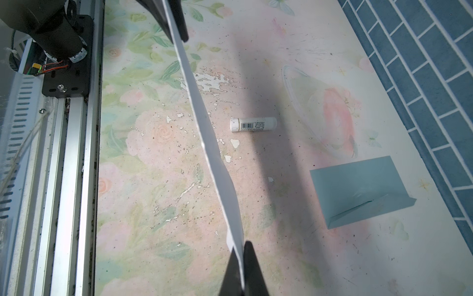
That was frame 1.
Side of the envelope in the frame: right.
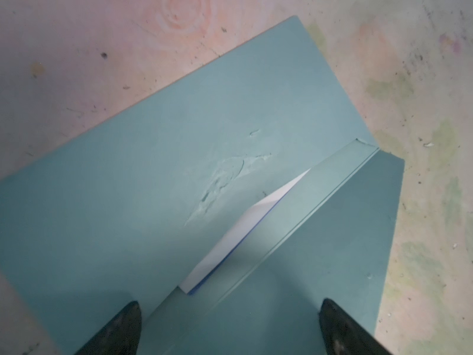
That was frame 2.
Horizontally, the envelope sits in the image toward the left.
